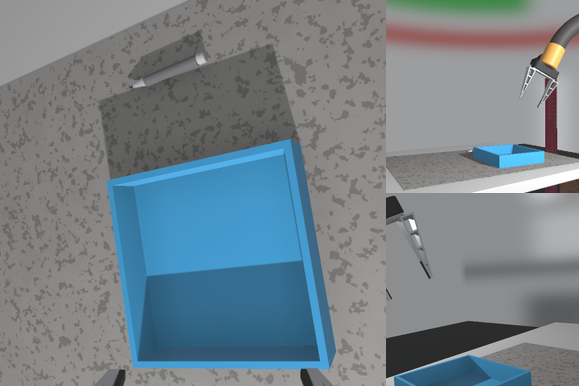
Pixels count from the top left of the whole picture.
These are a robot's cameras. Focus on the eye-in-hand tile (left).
delta to the pen seen at (172, 69) (gripper frame)	left by 0.037 meters, up by 0.155 meters and forward by 0.246 meters
